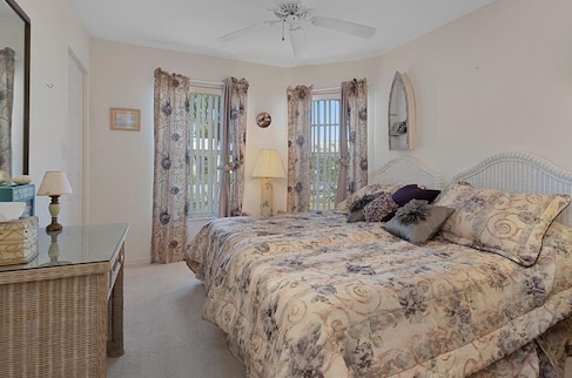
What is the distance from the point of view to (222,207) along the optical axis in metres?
4.45

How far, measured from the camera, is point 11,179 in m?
1.68

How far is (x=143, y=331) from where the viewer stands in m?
2.51

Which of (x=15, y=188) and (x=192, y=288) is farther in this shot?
(x=192, y=288)

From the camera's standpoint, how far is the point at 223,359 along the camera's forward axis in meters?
2.16

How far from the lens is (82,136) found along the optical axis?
3739 millimetres

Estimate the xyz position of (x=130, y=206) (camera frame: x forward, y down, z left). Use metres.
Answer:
(4.10, 0.19, 1.87)

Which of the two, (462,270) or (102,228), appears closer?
(462,270)

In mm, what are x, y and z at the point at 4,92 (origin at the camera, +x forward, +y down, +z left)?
(1596, -466, 1339)

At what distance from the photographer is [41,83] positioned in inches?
85.0

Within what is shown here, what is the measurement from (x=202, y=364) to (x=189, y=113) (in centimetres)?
312

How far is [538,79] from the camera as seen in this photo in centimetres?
235

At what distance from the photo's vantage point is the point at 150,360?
215 centimetres

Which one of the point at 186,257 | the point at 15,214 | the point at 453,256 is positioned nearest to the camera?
the point at 15,214

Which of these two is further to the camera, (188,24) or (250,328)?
(188,24)

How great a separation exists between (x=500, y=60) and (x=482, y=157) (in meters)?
0.83

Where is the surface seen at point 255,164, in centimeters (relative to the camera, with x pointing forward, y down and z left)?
(467, -35, 42)

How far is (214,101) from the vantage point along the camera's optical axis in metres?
4.48

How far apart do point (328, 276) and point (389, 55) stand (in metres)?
3.30

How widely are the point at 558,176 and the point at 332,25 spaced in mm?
1973

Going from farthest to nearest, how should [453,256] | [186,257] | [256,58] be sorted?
[256,58], [186,257], [453,256]

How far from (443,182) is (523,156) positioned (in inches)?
32.8

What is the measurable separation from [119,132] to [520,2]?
422 centimetres
